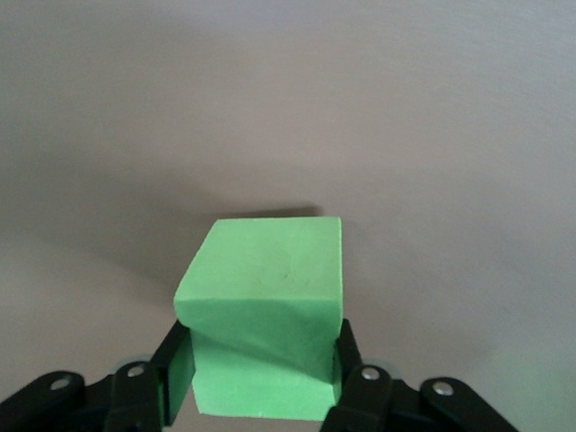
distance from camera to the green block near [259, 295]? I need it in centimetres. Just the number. 12.8
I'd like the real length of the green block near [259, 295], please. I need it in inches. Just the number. 3.2
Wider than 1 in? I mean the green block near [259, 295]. yes
